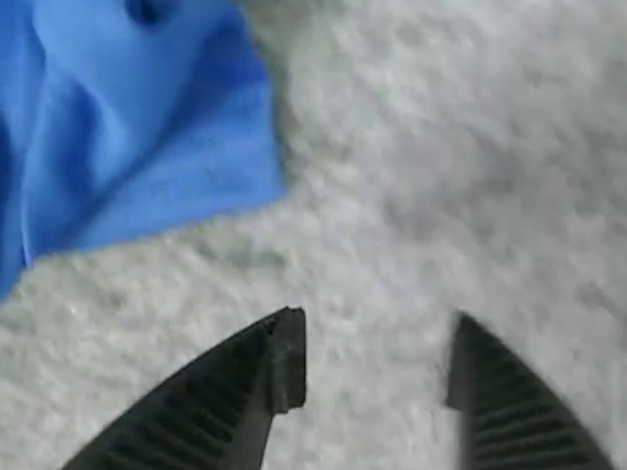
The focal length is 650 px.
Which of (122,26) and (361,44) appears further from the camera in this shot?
(361,44)

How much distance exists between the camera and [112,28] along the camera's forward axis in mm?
120

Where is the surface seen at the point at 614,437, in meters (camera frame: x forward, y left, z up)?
(0.177, -0.083, -0.056)

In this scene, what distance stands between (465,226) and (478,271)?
0.013 meters

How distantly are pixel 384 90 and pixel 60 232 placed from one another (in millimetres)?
78

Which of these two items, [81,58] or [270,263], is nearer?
[81,58]

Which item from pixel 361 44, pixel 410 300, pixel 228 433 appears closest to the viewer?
pixel 228 433

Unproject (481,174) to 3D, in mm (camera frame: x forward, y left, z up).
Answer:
(152, -40, 14)

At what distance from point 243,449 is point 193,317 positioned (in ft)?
0.236

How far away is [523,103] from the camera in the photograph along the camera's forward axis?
0.477 ft

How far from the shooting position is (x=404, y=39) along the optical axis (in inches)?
5.58

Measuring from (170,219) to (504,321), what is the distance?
0.087m

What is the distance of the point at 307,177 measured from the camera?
6.04 inches

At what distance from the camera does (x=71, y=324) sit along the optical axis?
0.169m

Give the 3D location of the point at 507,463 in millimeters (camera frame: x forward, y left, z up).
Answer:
(88, -26, -31)

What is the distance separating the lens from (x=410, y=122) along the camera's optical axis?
0.485 ft

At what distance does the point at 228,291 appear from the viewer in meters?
0.165

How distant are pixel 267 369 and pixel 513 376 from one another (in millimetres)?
42

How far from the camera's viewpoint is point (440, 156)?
0.150m

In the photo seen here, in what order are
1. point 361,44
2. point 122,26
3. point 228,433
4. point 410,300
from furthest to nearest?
point 410,300 → point 361,44 → point 122,26 → point 228,433

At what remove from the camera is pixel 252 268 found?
6.39 inches

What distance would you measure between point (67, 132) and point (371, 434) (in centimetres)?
10.9

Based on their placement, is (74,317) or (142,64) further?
(74,317)
